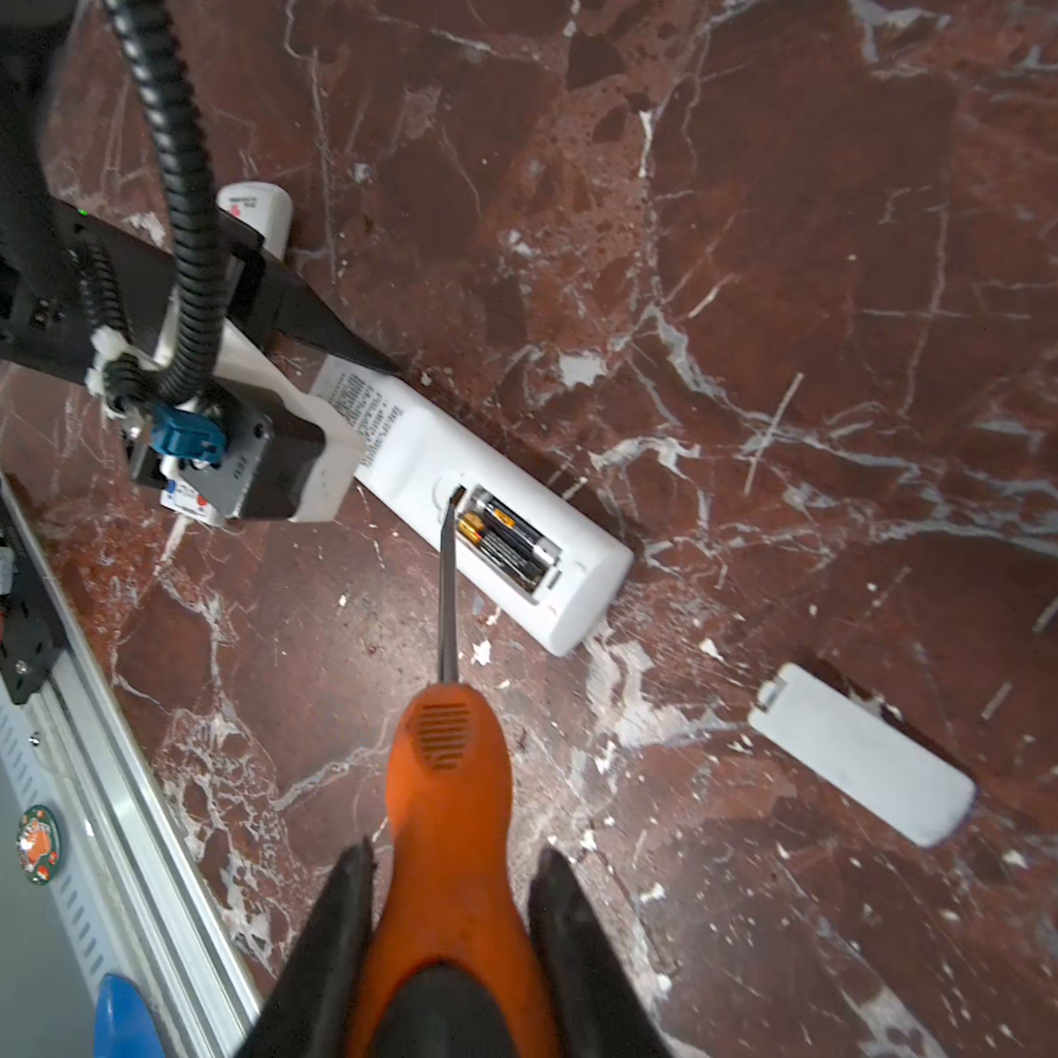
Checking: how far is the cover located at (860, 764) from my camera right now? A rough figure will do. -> 193 millimeters, roughly.
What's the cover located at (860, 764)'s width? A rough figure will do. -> roughly 25 millimeters
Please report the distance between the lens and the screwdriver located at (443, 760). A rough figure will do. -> Approximately 90 millimeters.
